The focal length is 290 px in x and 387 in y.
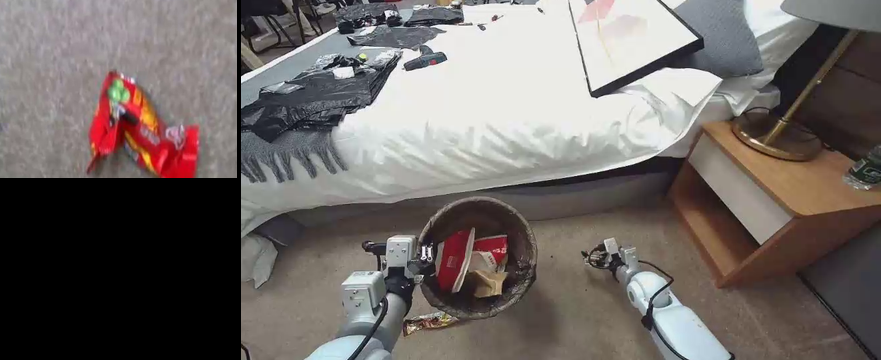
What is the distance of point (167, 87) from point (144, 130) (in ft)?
0.123

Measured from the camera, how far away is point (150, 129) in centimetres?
20.2

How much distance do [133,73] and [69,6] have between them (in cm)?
7.2

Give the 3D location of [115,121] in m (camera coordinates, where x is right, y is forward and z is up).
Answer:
(-0.003, 0.201, -0.016)

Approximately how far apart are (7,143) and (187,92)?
13.8 centimetres

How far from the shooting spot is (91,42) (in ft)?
0.777

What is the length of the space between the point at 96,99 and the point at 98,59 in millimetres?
26

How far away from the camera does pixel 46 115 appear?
0.719 feet

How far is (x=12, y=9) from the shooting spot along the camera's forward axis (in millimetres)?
246

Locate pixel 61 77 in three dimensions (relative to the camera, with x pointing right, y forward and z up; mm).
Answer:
(-45, 228, 7)

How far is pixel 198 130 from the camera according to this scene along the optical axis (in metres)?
0.212

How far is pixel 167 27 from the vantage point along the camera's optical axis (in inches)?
9.46

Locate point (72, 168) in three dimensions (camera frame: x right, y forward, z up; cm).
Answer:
(-3.4, 20.9, -4.2)

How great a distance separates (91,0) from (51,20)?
0.122 ft

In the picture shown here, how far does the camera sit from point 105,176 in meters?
0.207

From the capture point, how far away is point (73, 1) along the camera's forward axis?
0.248 metres

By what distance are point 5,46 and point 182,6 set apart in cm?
15.0

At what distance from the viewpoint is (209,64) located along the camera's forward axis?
23.1cm
